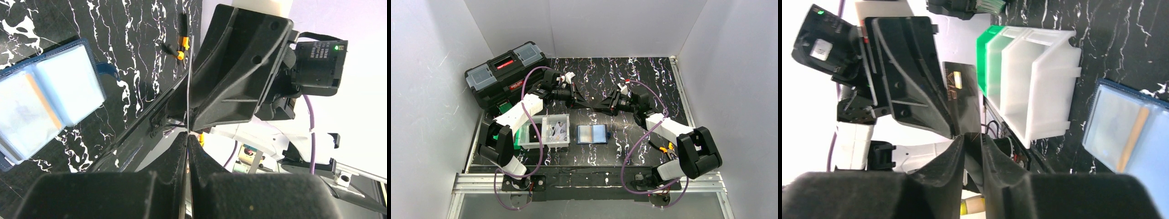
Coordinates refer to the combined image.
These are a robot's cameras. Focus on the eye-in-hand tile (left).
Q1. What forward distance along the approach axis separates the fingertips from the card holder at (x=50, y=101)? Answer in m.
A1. That'd be 0.083 m.

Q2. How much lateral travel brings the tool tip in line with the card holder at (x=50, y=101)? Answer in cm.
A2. Approximately 17.0 cm left.

